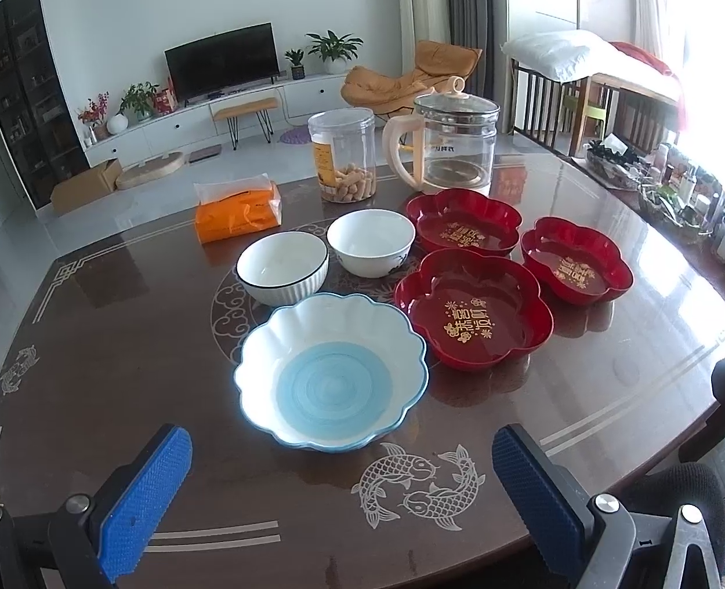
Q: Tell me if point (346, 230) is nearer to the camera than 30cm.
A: no
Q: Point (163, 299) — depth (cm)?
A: It's about 47.4cm away.
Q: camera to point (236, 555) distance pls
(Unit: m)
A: 0.229m or so.
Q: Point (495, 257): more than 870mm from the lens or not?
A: no
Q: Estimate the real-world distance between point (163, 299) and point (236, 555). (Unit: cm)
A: Just about 38.0cm.
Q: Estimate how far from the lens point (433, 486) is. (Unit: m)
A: About 0.273m.
